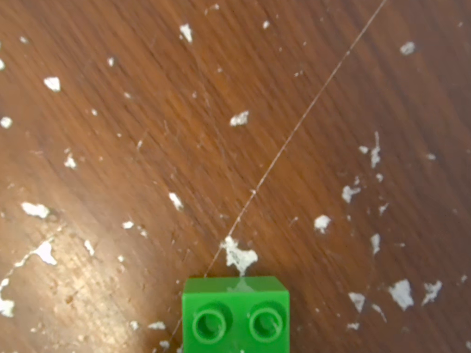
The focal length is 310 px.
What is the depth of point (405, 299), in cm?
11.1
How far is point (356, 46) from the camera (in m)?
0.10
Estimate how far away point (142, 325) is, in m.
0.11
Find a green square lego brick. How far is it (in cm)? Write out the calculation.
Position in the image: (234, 308)
Endpoints: (183, 340), (289, 338)
Apparent span = √((289 − 183)² + (340 − 338)²) = 106 px
Physical span ≈ 3.1 cm
Depth = focal length × physical span / apparent span = 310 × 3.1 / 106 = 9.1 cm
